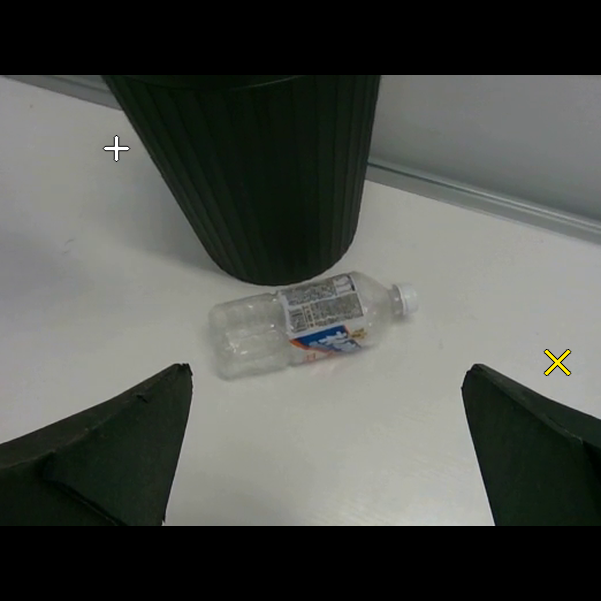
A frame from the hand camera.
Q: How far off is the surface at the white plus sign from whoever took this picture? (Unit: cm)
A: 63.0 cm or so.
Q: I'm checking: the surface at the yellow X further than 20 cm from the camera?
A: yes
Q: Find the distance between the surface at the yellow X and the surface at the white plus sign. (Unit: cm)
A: Around 60.2 cm, point to point.
